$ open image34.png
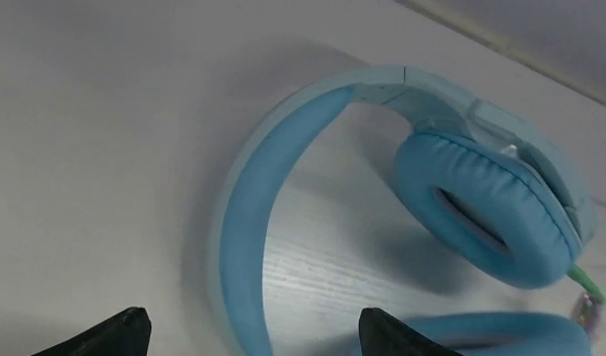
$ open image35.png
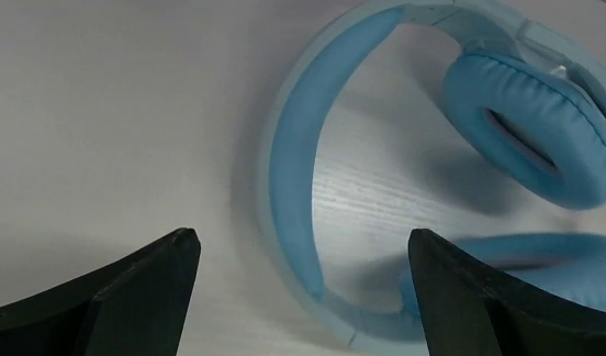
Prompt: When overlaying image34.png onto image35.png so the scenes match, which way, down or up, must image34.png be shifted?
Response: up

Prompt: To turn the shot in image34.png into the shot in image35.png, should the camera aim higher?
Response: no

